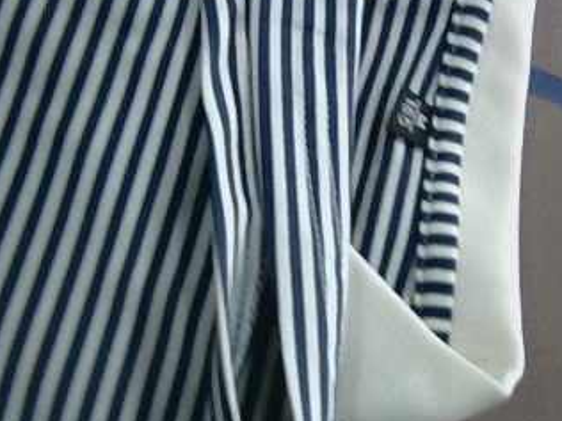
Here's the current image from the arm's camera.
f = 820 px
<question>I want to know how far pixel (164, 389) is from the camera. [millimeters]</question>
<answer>Approx. 197 millimeters.</answer>
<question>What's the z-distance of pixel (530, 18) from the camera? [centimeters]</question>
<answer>Approx. 25.2 centimeters.</answer>
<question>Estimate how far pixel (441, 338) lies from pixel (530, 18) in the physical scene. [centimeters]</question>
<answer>Approx. 10.8 centimeters.</answer>
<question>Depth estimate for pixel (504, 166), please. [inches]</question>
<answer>Approx. 9.3 inches.</answer>
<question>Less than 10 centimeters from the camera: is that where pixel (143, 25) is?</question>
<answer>No.</answer>
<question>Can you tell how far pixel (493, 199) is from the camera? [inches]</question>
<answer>Approx. 9.0 inches.</answer>
